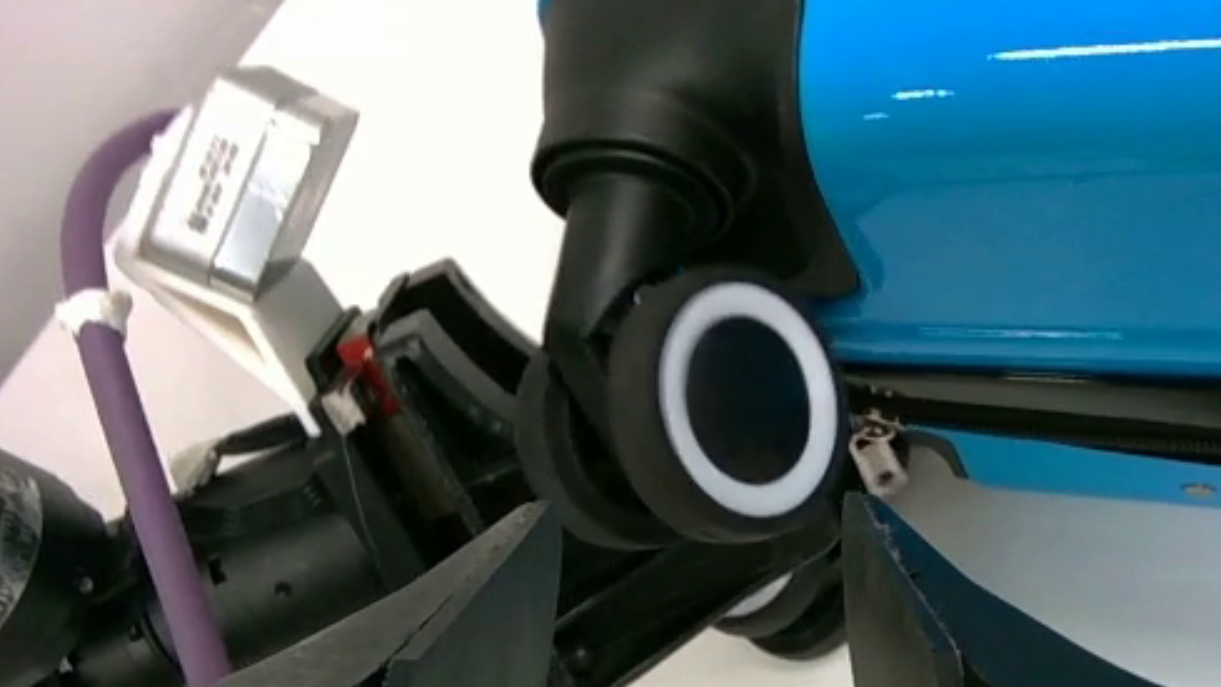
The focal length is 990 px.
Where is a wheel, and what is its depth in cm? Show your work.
Location: (725, 398)
Edges: (729, 271), (729, 540)
Span in the image = 540 - 271 = 269 px
True span ~ 5.3 cm
Depth = focal length * true span / span in the image = 990 * 5.3 / 269 = 19.5 cm
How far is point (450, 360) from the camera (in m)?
0.217
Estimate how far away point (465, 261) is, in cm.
50.6
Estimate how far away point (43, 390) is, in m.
0.589
